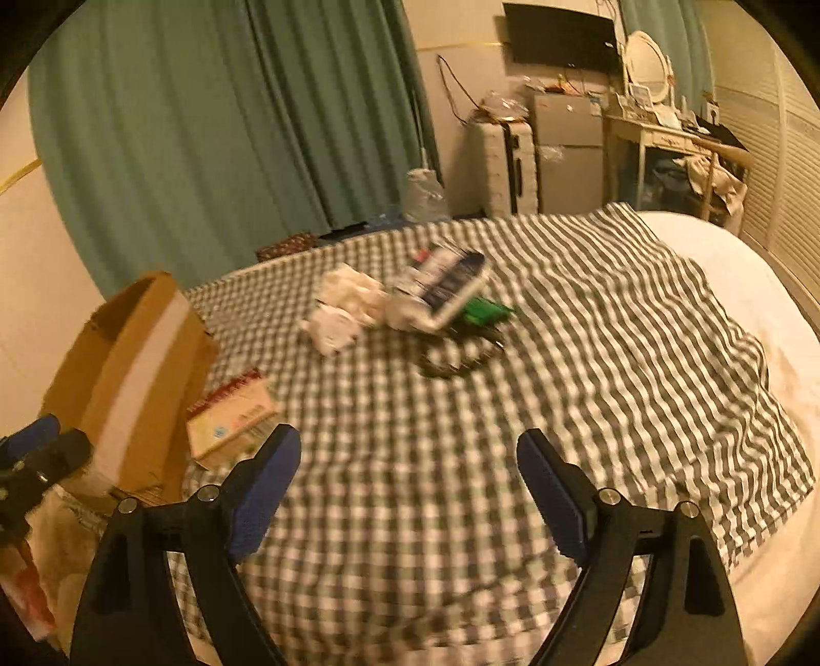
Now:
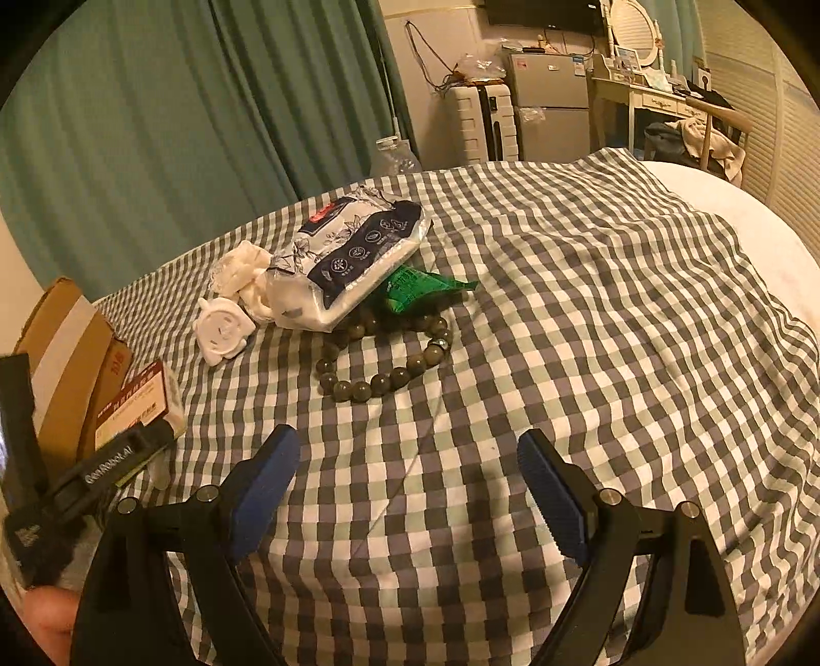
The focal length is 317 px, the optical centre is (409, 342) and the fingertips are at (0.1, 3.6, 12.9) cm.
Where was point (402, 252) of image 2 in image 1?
[474, 285]
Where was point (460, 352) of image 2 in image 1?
[512, 350]
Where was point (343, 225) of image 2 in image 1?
[436, 265]
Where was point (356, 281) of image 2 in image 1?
[449, 302]
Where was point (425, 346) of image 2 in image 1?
[488, 345]
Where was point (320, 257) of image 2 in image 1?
[425, 285]
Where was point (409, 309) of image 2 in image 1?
[482, 322]
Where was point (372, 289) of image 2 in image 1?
[459, 308]
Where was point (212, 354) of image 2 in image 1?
[327, 346]
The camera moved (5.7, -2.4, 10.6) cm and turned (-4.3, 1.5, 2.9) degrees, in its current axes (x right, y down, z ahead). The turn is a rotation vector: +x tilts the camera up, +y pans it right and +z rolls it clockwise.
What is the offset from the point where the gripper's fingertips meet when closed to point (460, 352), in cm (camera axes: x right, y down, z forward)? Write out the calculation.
Match in image 1: (512, 350)
Lens distortion: too large to triangulate
Estimated depth ≈ 17.4 cm
Right of the camera = (x − centre x) × depth ÷ focal length = (460 − 409) × 17.4 ÷ 317 = 2.8 cm
Down from the camera = (y − centre y) × depth ÷ focal length = (352 − 342) × 17.4 ÷ 317 = 0.5 cm
Offset = (right, down, depth) − fingertips = (2.8, 0.5, 17.4) − (0.1, 3.6, 12.9) = (2.7, -3.1, 4.5) cm
Between the fingers? no
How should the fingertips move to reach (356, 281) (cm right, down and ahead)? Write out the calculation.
Match in image 1: (449, 302)
Lens distortion: small
With the camera's turn undone = (449, 302) rotated by (4.3, -1.5, -2.9) degrees = (438, 276)
Parallax in x = 438 − 356 = 82 px
Pixels from centre = 438 − 409 = 29 px
Depth = (focal length × move right − pixels from centre × move ahead) ÷ parallax = (317 × 5.7 − 29 × 10.6) ÷ 82 = (1806.9 − 307.4) ÷ 82 = 1499.5 ÷ 82 = 18.3 cm
Right of the camera = (x − centre x) × depth ÷ focal length = (356 − 409) × 18.3 ÷ 317 = -3.1 cm
Down from the camera = (y − centre y) × depth ÷ focal length = (281 − 342) × 18.3 ÷ 317 = -3.5 cm
Offset = (right, down, depth) − fingertips = (-3.1, -3.5, 18.3) − (0.1, 3.6, 12.9) = (-3.2, -7.1, 5.4) cm
Between the fingers? no
